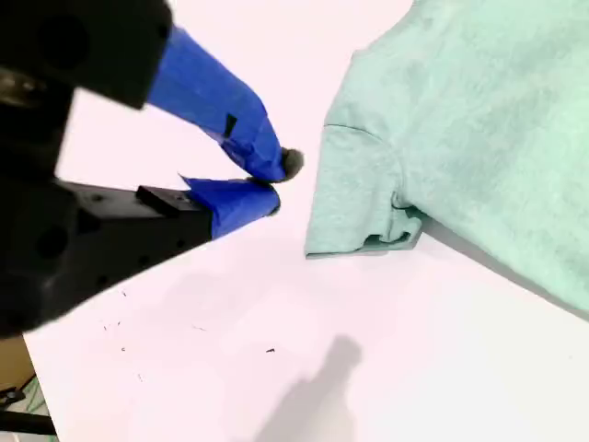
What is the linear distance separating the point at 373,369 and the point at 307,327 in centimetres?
3.9

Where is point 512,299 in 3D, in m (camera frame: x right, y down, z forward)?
(0.079, 0.027, 0.132)

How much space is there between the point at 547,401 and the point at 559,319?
27 mm

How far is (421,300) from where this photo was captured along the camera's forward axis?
0.15m

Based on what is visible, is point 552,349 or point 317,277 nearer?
point 552,349

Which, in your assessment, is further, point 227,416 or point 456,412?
point 227,416

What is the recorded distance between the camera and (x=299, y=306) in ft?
0.61

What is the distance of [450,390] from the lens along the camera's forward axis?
0.442 ft

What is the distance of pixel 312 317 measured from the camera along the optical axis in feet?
0.59

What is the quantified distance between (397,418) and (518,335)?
5.6cm

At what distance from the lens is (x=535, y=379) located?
121 millimetres

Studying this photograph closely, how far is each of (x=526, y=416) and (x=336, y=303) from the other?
84 millimetres

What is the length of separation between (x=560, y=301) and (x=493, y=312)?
0.02 meters

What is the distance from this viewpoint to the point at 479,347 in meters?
0.13

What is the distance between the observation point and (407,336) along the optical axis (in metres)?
0.15

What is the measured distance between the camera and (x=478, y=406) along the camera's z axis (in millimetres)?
128

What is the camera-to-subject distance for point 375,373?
153 mm

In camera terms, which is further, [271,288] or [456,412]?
[271,288]

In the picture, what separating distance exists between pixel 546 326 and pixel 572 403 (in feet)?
0.08

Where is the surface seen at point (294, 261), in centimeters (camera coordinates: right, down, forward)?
(-0.1, 1.9, 19.7)

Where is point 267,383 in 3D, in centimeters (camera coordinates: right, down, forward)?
(-1.5, 8.0, 18.2)
